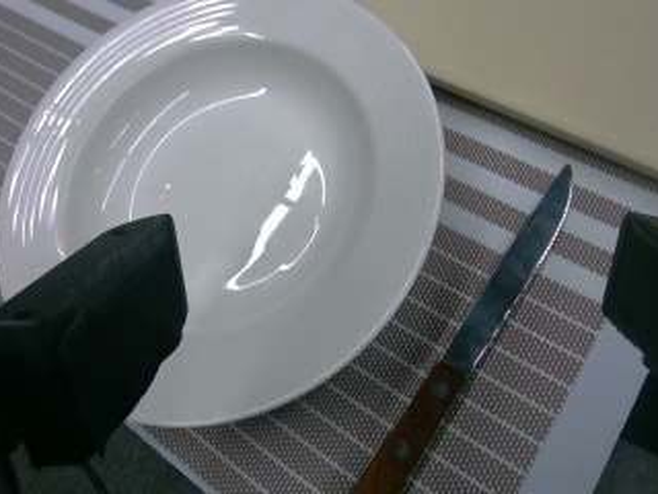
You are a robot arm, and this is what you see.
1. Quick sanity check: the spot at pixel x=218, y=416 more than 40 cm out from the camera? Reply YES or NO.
NO
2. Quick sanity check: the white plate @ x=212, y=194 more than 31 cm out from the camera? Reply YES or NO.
NO
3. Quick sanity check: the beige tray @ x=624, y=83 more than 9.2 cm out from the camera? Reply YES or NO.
YES
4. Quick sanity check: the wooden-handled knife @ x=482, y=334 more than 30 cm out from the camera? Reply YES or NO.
NO
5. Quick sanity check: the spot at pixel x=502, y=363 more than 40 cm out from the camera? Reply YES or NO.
NO
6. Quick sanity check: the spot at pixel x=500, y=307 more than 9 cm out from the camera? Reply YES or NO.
YES
